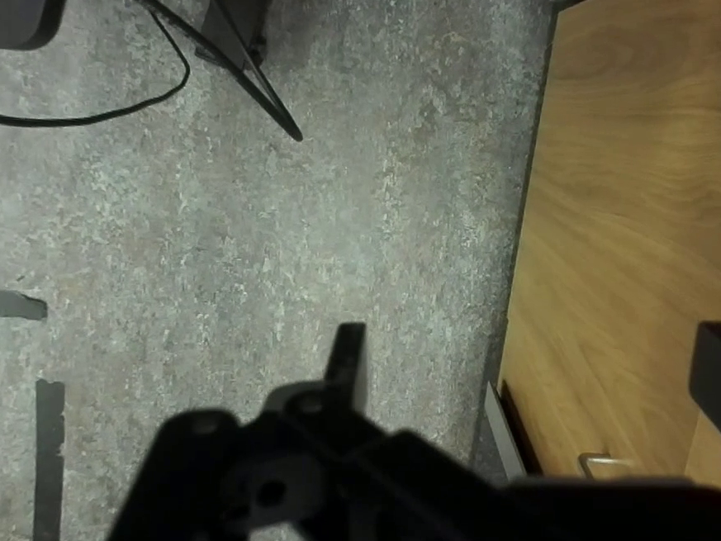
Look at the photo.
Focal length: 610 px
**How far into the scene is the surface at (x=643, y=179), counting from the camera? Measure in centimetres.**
roughly 50.7 centimetres

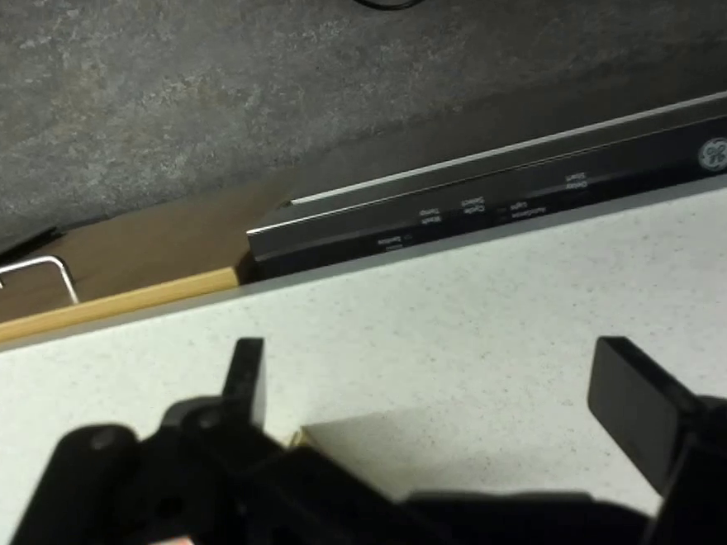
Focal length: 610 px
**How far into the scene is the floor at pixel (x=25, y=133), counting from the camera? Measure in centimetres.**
roughly 128.5 centimetres

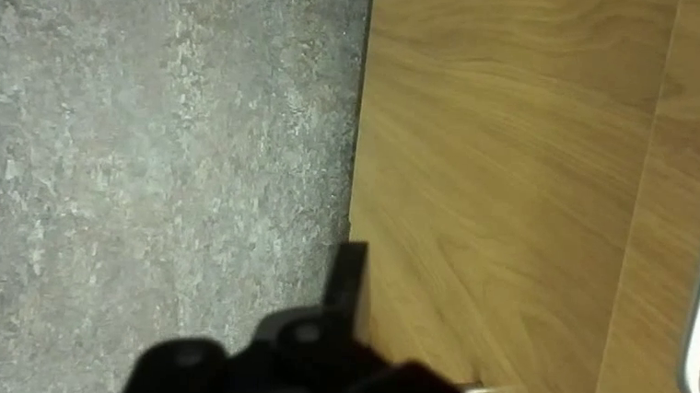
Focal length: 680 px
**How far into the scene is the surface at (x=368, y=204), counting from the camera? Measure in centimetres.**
roughly 85.6 centimetres

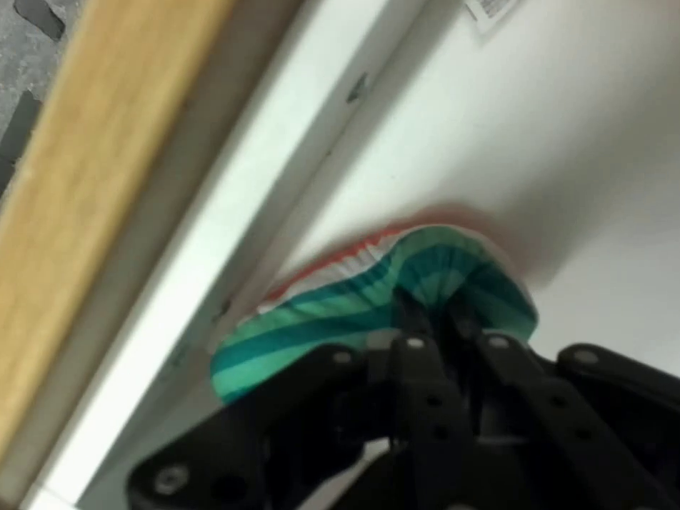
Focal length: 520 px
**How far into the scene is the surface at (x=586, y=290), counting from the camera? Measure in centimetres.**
roughly 20.1 centimetres

